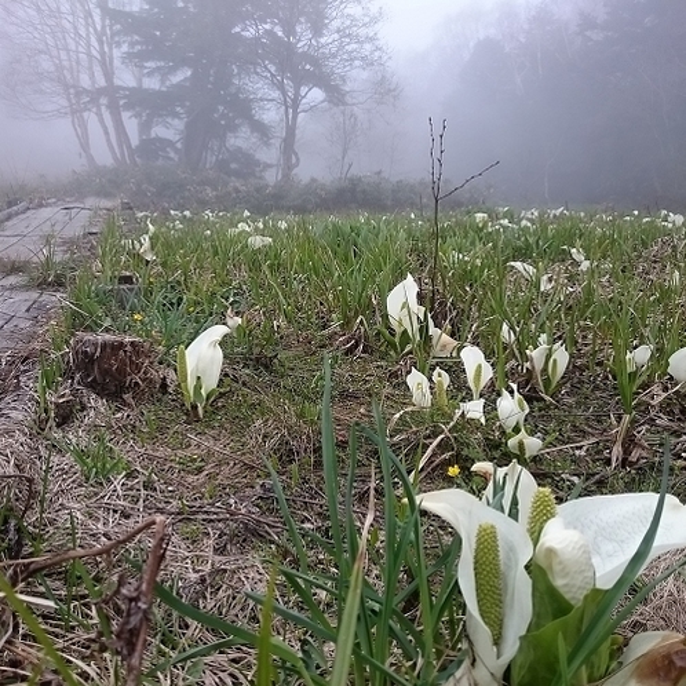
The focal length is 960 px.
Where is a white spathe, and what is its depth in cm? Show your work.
Position in the image: (566, 559)
Edge pixels: (550, 520), (581, 599)
Size in pixels = sqrt((581 - 550)**2 + (599 - 520)**2) = 85 px
Real size ~ 10.4 cm
Distance from the camera = focal length * real size / size in pixels = 960 * 10.4 / 85 = 117.5 cm
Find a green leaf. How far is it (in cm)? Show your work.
Position in the image: (546, 599)
Edge pixels: (539, 565), (550, 621)
Size in pixels = sqrt((550 - 539)**2 + (621 - 565)**2) = 57 px
Real size ~ 7.1 cm
Distance from the camera = focal length * real size / size in pixels = 960 * 7.1 / 57 = 119.6 cm
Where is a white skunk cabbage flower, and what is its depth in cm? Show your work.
Position in the image: (205, 361)
Edge pixels: (200, 413), (216, 324)
Size in pixels = sqrt((216 - 200)**2 + (413 - 324)**2) = 90 px
Real size ~ 19.4 cm
Distance from the camera = focal length * real size / size in pixels = 960 * 19.4 / 90 = 206.9 cm
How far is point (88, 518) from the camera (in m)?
1.687
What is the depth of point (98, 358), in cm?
212.7
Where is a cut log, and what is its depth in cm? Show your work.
Position in the image: (115, 364)
Edge pixels: (69, 351), (161, 378)
Size in pixels = sqrt((161 - 69)**2 + (378 - 351)**2) = 96 px
Real size ~ 21.4 cm
Distance from the camera = focal length * real size / size in pixels = 960 * 21.4 / 96 = 214.0 cm
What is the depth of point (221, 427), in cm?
206.8
